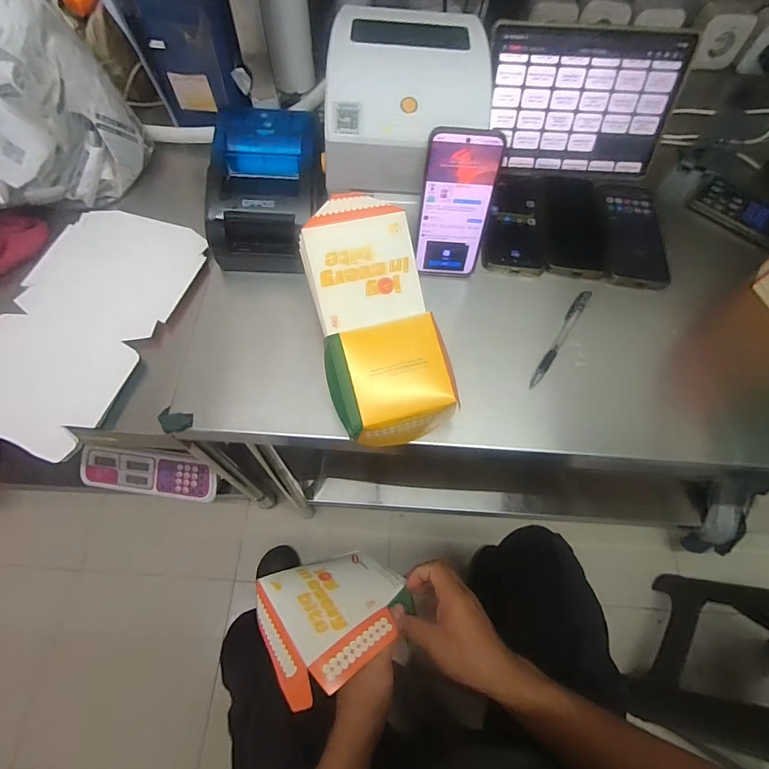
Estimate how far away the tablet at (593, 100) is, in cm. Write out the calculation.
Edges: (491, 41), (699, 41)
Actual span across the view ~ 27.8 cm
Span in the image = 699 - 491 = 208 px
Focal length ~ 420 px
Distance from the camera = focal length * actual span / span in the image = 420 * 27.8 / 208 = 56.1 cm
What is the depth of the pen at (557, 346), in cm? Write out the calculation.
Edges: (587, 290), (529, 388)
Actual span across the view ~ 13.5 cm
Span in the image = sqrt((587 - 529)**2 + (388 - 290)**2) = 114 px
Distance from the camera = focal length * actual span / span in the image = 420 * 13.5 / 114 = 49.7 cm
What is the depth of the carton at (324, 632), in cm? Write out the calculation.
Edges: (265, 648), (410, 599)
Actual span across the view ~ 17.9 cm
Span in the image = sqrt((410 - 265)**2 + (648 - 599)**2) = 153 px
Distance from the camera = focal length * actual span / span in the image = 420 * 17.9 / 153 = 49.1 cm
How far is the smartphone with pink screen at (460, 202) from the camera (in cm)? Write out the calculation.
Edges: (469, 129), (449, 274)
Actual span across the view ~ 16.5 cm
Span in the image = sqrt((469 - 449)**2 + (274 - 129)**2) = 146 px
Distance from the camera = focal length * actual span / span in the image = 420 * 16.5 / 146 = 47.5 cm
